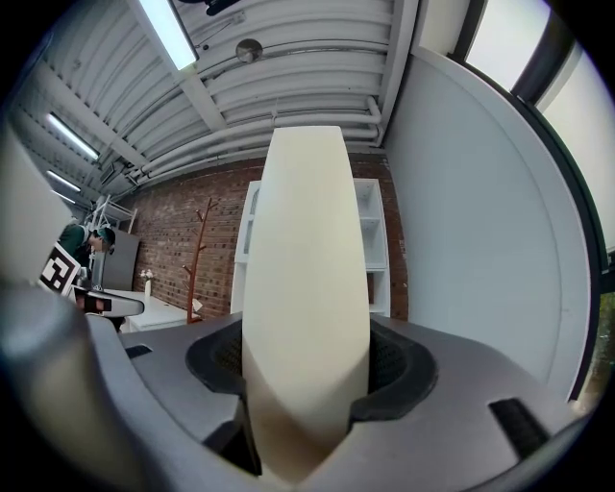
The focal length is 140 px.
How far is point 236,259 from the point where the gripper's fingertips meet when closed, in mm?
941

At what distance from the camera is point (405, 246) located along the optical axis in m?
1.14

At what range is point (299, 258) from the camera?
3.00 inches

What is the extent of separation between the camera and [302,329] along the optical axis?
0.06 m

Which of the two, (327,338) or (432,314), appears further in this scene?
(432,314)

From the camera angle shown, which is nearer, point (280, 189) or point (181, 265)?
point (280, 189)

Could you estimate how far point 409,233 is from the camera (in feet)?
3.55

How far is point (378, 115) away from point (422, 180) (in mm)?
720

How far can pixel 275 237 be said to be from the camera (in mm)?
81

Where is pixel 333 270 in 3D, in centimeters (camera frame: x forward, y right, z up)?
(7.4, 1.3, -1.4)

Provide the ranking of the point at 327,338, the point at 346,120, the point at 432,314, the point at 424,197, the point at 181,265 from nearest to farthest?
the point at 327,338, the point at 432,314, the point at 424,197, the point at 346,120, the point at 181,265

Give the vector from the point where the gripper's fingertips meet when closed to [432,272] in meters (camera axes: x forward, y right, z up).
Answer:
(0.677, 0.822, -0.143)

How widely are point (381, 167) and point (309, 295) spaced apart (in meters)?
1.73

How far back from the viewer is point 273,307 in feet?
0.22

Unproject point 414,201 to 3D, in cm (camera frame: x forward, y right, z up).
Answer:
(98.7, 83.4, 32.9)

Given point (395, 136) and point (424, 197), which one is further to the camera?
point (395, 136)

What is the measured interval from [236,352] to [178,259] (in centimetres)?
193.6

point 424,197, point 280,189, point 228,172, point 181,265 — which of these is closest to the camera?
point 280,189

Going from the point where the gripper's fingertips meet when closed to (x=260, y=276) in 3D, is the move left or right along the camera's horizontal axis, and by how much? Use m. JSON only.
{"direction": "left", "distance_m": 0.018}

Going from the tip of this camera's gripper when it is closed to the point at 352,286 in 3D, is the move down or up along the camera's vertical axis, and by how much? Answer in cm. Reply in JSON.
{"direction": "up", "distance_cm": 3.1}

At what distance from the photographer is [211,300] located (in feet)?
3.86

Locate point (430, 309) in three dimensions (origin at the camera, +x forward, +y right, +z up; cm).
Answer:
(76.5, 81.2, -45.3)

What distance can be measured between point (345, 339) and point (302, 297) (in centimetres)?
2.9

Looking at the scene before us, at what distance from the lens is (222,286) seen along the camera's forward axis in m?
1.21

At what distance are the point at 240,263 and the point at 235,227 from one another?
543mm

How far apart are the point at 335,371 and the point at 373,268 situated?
862 millimetres

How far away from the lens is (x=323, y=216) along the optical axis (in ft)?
0.28
